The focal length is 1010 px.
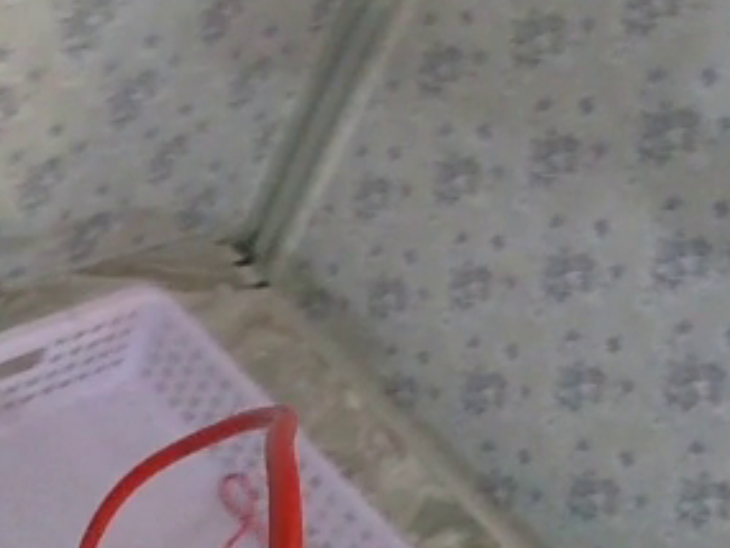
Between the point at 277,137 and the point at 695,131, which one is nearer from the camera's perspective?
the point at 695,131

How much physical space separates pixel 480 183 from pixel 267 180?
0.20 meters

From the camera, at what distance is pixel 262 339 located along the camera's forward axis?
31.97 inches

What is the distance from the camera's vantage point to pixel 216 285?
0.84 m

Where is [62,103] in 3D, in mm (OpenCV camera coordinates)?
(-199, -112, 644)

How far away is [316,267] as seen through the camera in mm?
914

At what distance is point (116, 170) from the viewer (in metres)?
0.73

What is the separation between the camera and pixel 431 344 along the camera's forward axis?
85.2 centimetres

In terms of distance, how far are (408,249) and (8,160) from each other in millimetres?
341

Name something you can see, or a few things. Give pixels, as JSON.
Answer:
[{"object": "thin red cable", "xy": [283, 495]}, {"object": "lavender mesh plastic basket", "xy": [42, 457]}]

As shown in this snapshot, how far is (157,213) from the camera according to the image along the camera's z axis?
81.1 cm

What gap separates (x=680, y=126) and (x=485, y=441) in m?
0.30

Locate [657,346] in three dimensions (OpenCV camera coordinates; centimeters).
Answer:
(20.3, 5.1, 72.8)

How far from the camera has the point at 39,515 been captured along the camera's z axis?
59.7 centimetres

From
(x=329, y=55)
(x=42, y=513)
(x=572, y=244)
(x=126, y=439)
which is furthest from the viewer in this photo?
(x=329, y=55)

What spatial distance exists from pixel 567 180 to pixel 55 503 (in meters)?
0.42

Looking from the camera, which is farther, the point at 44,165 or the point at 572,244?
the point at 572,244

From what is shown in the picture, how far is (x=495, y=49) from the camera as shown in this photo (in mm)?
752
